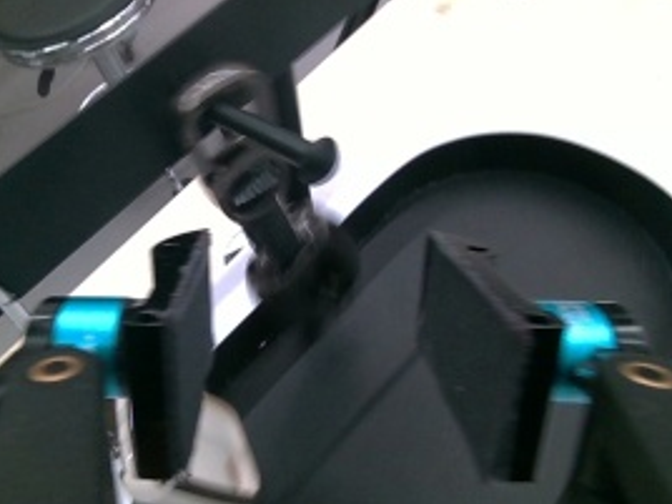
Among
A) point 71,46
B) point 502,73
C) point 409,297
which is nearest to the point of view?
point 409,297

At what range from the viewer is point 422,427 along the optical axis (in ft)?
0.82

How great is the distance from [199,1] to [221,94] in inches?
67.46

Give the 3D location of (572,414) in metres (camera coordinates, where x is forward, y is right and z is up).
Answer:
(0.250, 0.101, -0.071)

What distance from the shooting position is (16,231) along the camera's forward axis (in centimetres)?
9.6

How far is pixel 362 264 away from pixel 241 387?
0.09m

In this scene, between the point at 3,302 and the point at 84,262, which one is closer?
the point at 3,302

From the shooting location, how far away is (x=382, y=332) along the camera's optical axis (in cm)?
27.6

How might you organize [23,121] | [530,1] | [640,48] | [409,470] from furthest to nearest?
1. [23,121]
2. [530,1]
3. [640,48]
4. [409,470]

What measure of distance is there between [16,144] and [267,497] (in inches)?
56.29

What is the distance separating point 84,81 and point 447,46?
1.36 metres

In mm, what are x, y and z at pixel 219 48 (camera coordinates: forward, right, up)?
(113, -25, 43)

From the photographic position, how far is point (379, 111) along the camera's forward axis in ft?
1.24

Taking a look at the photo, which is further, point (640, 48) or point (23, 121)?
point (23, 121)

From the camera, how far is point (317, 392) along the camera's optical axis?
0.856 feet

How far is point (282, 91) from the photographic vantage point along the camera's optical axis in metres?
0.15

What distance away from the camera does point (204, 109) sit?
0.11 m

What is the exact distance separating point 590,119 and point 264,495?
0.922ft

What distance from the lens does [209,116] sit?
11.3cm

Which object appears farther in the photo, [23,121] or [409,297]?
[23,121]

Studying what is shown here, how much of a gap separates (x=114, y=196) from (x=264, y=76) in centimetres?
4.5

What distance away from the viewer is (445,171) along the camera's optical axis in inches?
12.57

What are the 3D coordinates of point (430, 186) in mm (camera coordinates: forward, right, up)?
(321, 53, 37)
